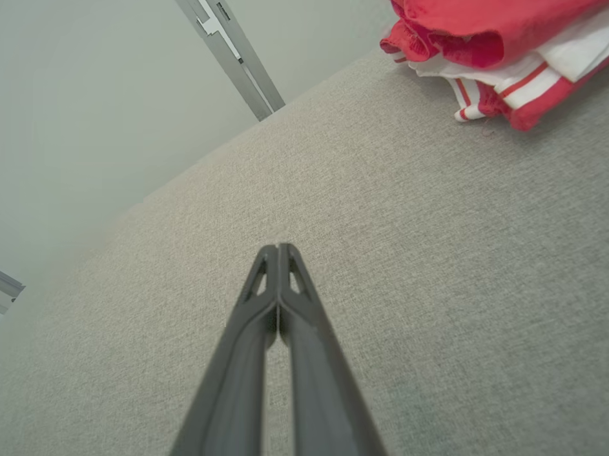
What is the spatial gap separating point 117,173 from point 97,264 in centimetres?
46.6

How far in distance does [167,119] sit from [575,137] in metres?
0.730

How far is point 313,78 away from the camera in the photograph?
28.02 inches

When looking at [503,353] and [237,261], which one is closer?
[503,353]

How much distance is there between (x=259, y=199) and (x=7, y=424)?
0.343m

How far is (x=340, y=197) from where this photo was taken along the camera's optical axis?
0.240 meters

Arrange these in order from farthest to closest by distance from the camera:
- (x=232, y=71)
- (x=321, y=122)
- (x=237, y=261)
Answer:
1. (x=232, y=71)
2. (x=321, y=122)
3. (x=237, y=261)

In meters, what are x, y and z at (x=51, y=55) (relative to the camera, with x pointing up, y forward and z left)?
(0.356, 0.578, 0.516)

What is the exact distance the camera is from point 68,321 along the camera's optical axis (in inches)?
13.16

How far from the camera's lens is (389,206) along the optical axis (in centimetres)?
21.5

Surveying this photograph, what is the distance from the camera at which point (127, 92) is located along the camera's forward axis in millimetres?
653

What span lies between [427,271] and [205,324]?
0.505 feet

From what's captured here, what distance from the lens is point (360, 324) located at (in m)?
0.177

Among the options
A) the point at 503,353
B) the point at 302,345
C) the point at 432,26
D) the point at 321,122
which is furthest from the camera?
the point at 321,122

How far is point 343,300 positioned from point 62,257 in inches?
22.71

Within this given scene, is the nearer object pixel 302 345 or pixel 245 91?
pixel 302 345

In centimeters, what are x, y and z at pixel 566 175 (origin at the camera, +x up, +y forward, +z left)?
(2.7, 17.6, -13.4)

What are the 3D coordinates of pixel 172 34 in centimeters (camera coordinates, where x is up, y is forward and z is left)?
(39.2, 60.6, 26.5)

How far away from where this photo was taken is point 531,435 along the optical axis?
129 mm

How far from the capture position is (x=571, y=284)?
0.489 ft

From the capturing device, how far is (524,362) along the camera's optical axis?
141 mm

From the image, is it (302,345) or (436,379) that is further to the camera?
(436,379)

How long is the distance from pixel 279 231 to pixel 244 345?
0.183 m
